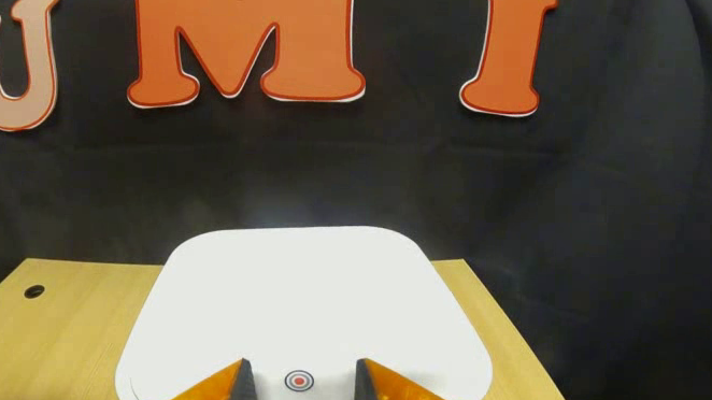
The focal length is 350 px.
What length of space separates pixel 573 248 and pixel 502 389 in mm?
395

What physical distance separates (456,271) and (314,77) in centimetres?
54.2

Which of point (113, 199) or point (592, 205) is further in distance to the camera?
point (592, 205)

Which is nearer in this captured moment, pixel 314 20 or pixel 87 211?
pixel 314 20

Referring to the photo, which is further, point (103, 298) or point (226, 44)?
point (103, 298)

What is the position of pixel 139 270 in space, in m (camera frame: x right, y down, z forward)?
(-0.460, 0.167, 0.614)

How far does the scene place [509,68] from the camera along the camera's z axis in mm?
473

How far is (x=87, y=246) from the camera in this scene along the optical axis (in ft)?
1.896

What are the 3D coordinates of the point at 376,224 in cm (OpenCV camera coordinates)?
(4.0, 5.0, 63.7)

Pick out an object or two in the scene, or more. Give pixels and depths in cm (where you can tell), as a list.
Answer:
- wooden bench [39, 365]: 30.7 cm
- white bin [302, 316]

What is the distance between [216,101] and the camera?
17.72 inches

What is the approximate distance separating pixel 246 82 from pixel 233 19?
0.106 m

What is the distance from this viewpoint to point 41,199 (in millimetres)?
484

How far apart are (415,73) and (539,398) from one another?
583 millimetres

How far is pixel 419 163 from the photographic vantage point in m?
0.569

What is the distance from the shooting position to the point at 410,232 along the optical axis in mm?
666

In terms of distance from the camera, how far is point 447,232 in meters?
0.682

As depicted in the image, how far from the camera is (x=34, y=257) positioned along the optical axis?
567 millimetres
